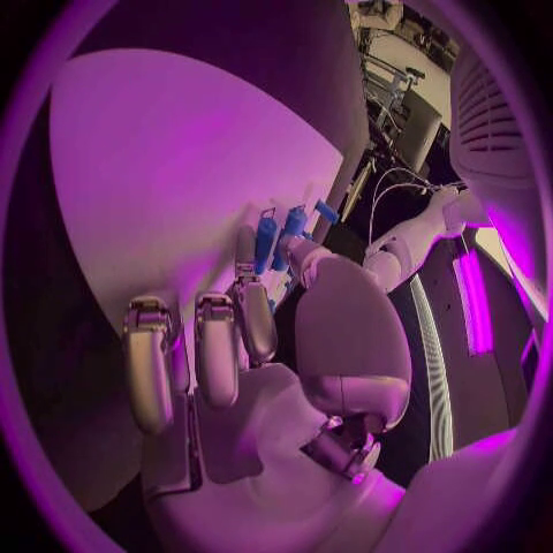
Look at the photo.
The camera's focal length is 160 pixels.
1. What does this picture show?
A robot hand with jointed fingers is near a pale surface with several small blue objects on it, with another robot arm and some equipment in the background.
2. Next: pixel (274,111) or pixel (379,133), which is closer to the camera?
pixel (274,111)
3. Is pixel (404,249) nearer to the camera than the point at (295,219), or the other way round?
point at (295,219)
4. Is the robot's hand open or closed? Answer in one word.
Open
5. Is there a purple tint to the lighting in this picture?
Yes, much of the scene has a purple tint.
